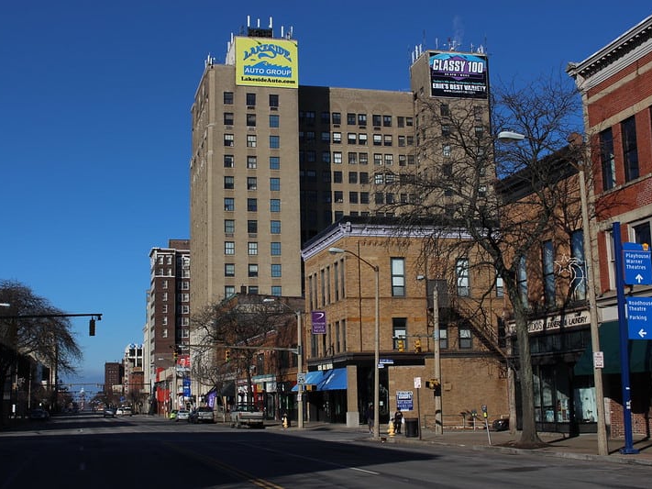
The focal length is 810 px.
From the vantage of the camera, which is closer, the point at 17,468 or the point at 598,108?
the point at 17,468

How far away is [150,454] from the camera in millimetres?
30785

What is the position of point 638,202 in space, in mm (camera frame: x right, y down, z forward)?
(11826, -1596, 31060)

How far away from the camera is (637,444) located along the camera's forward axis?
2876cm

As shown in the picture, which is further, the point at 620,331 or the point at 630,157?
the point at 630,157

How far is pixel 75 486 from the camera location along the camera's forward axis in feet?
63.9

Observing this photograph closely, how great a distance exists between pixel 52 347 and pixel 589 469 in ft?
195

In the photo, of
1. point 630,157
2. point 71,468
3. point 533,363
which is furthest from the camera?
point 533,363

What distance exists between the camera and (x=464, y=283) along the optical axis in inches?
2356

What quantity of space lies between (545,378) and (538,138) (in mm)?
12527

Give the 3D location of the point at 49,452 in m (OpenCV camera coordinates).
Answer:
(-11.55, 8.71, 33.88)

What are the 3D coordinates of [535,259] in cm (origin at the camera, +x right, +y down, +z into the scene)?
(966, 68, 3785)

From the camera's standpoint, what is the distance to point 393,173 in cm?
3325

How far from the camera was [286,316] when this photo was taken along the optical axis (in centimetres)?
7463

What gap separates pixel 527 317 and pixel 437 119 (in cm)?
1239

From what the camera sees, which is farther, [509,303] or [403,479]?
[509,303]

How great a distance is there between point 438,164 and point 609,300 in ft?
28.6

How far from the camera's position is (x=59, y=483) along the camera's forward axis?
20.2 m

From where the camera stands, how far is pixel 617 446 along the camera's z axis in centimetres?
2853

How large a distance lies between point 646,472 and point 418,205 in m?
13.9

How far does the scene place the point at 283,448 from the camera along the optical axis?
112ft

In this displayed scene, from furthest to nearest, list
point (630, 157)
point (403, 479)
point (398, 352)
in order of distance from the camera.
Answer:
point (398, 352) > point (630, 157) > point (403, 479)

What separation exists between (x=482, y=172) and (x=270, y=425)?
131 ft
